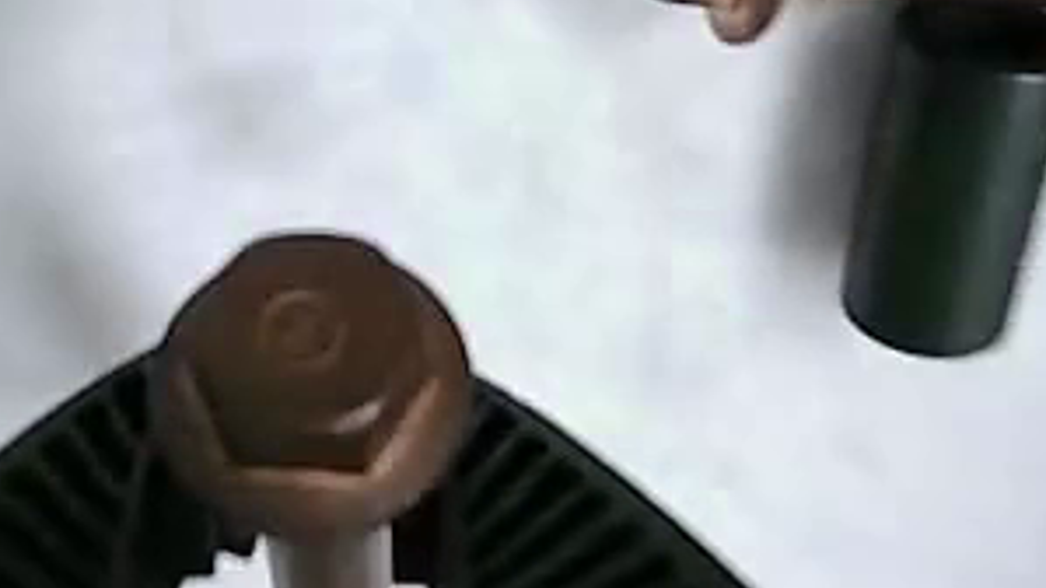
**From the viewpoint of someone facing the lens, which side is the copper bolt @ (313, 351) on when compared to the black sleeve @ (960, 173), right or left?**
right

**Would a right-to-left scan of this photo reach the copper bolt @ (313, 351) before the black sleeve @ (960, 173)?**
no

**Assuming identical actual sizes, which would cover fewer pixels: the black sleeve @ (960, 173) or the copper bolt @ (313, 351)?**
the black sleeve

